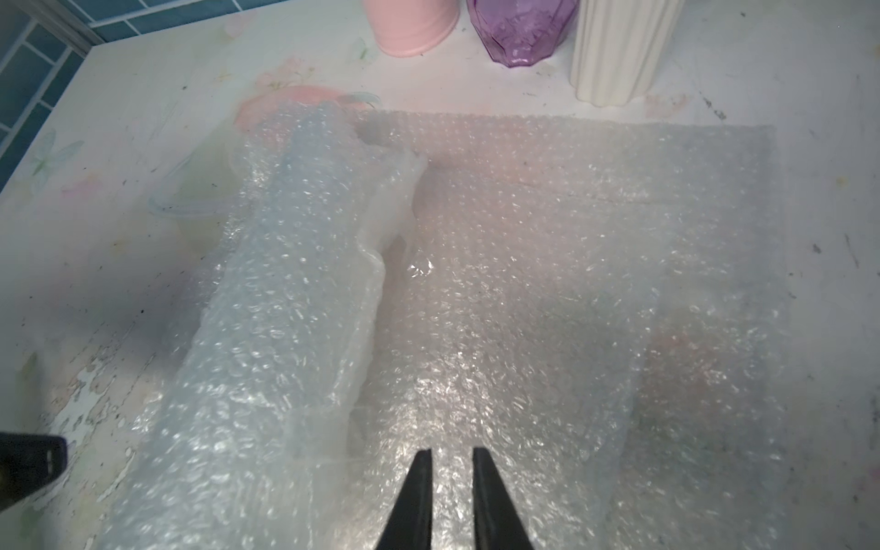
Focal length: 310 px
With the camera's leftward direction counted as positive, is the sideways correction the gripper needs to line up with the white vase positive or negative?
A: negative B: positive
A

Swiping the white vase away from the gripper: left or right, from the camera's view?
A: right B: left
A

